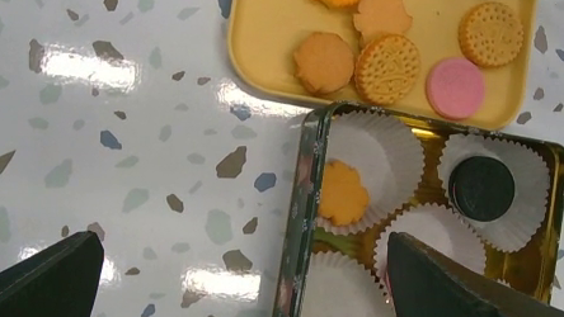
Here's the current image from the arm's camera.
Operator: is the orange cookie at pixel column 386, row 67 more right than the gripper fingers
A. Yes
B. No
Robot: A
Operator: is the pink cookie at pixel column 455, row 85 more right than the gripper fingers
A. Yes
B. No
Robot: A
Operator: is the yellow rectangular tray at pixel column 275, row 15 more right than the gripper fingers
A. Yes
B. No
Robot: A
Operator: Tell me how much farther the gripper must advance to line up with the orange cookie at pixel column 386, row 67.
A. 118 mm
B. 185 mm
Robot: B
